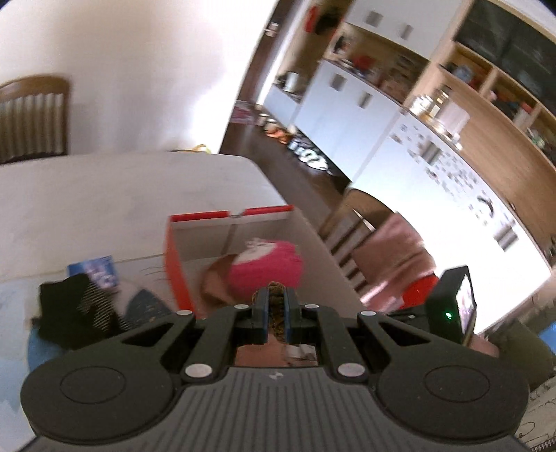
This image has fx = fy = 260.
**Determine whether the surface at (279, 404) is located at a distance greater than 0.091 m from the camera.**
nope

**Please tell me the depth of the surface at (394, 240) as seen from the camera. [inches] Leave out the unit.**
27.8

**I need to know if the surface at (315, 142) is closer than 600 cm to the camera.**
yep

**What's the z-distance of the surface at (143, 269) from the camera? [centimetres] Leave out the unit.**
35.8

